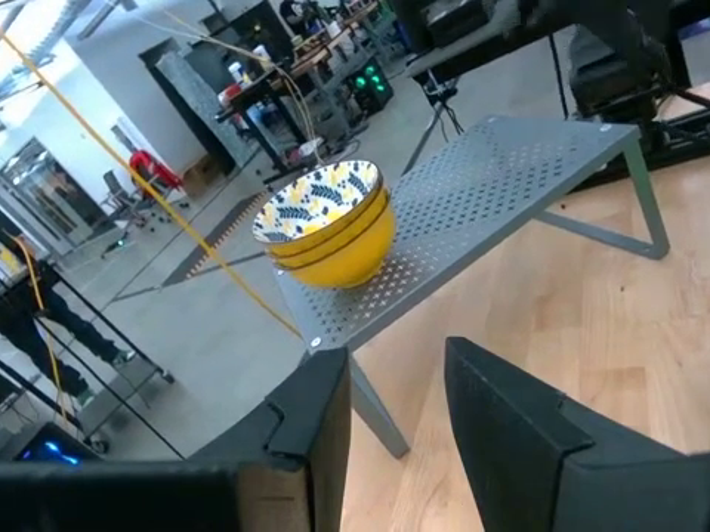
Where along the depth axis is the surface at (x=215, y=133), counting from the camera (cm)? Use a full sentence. The depth of the surface at (x=215, y=133) is 494.4 centimetres.
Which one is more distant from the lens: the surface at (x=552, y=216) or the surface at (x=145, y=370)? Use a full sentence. Of the pair the surface at (x=552, y=216) and the surface at (x=145, y=370), the one farther out is the surface at (x=145, y=370).
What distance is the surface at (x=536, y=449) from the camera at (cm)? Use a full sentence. Looking through the camera, the surface at (x=536, y=449) is about 6.3 centimetres away.
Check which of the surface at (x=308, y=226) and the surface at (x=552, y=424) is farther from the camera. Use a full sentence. When the surface at (x=308, y=226) and the surface at (x=552, y=424) are compared by camera distance, the farther is the surface at (x=308, y=226).
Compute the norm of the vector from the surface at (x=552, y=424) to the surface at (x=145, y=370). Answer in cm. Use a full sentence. The 3D distance between the surface at (x=552, y=424) and the surface at (x=145, y=370) comes to 282.5 centimetres.
